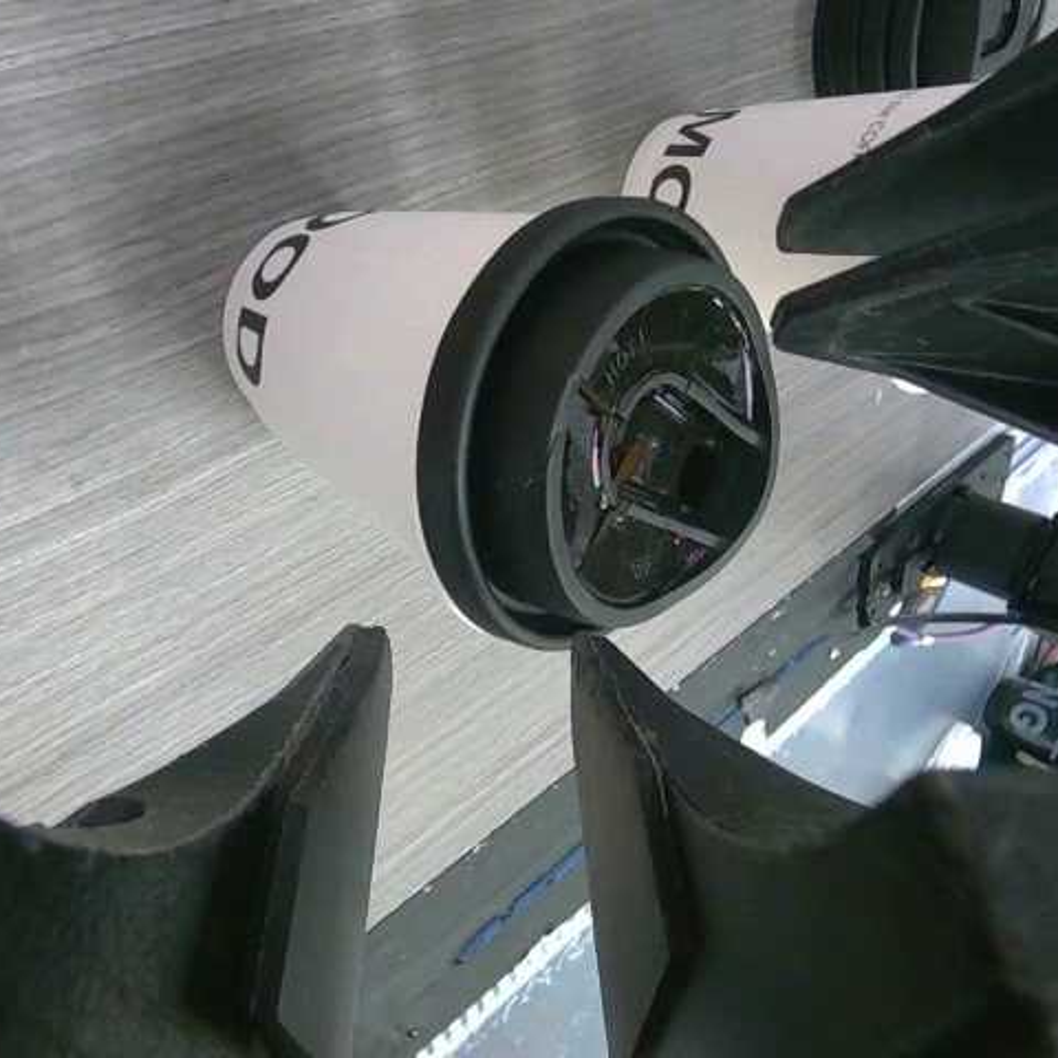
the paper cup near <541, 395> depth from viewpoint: 5.4 in
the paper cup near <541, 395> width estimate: 4.3 in
